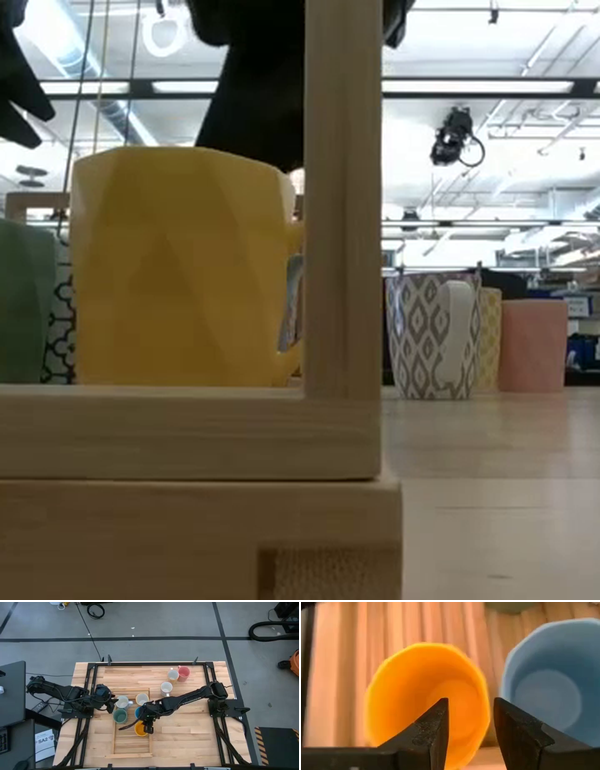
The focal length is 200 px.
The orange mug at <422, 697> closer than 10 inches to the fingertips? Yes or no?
yes
